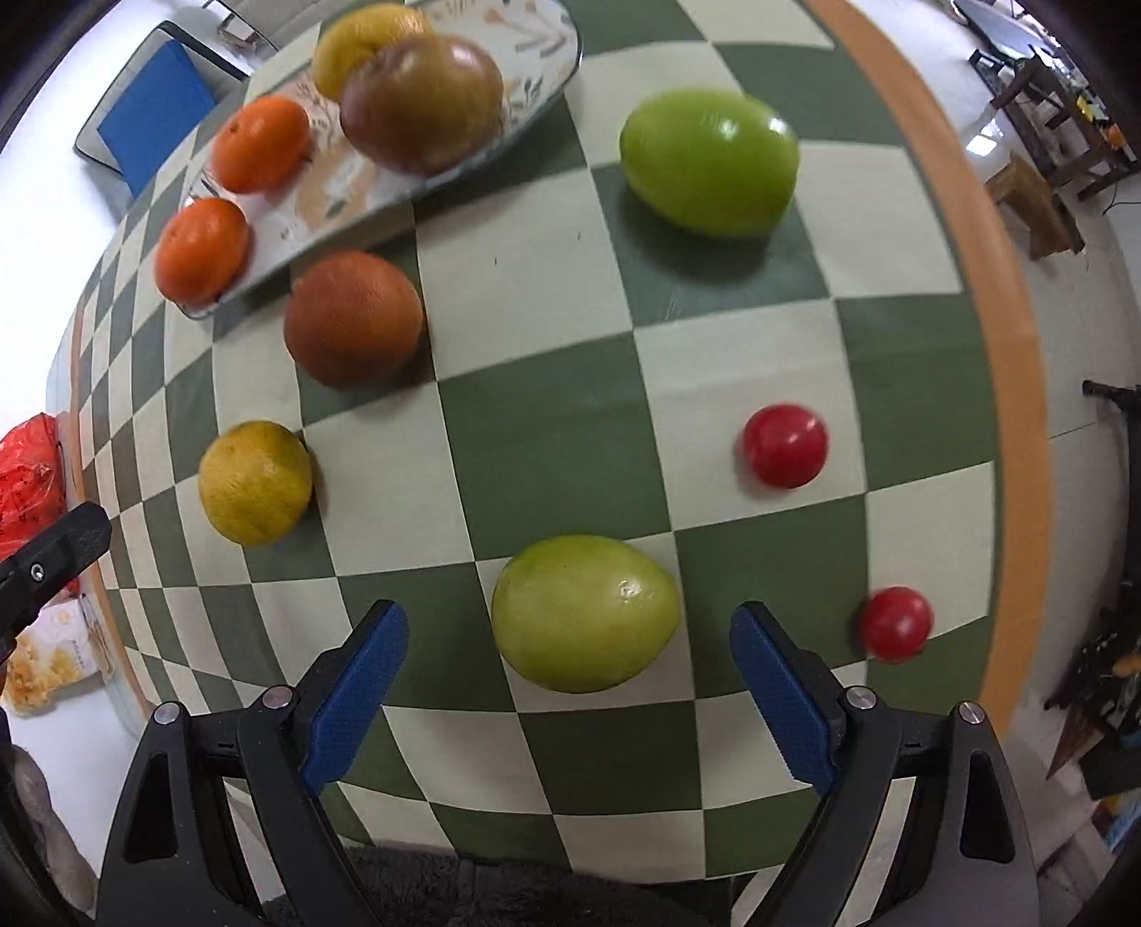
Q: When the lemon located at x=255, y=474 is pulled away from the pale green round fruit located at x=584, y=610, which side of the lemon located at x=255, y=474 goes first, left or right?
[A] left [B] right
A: [A] left
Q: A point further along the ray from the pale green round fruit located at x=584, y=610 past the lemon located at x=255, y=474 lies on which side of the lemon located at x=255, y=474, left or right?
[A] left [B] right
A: [A] left
